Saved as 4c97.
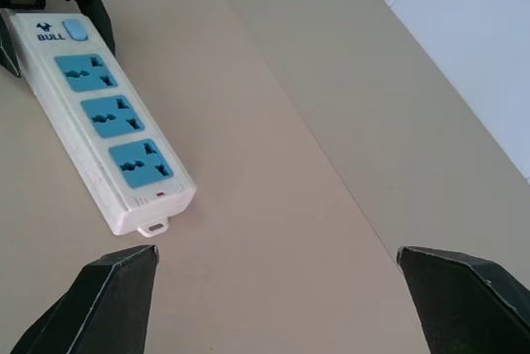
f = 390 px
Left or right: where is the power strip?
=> left
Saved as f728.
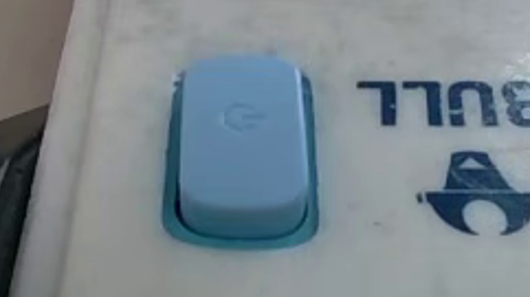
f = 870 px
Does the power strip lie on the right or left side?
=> right
